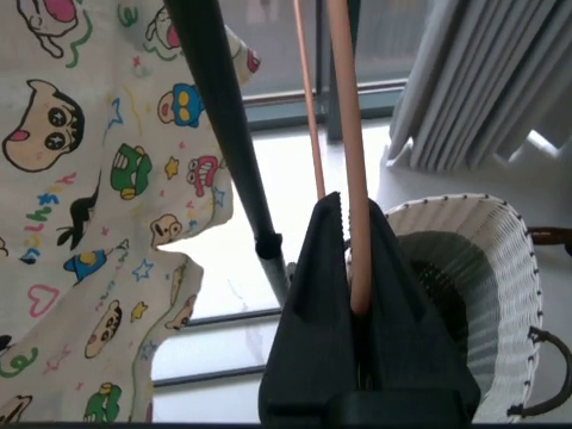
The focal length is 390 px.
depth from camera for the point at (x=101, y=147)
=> ~257 mm
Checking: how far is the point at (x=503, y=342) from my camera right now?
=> ~675 mm
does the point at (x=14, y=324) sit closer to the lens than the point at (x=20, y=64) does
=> no
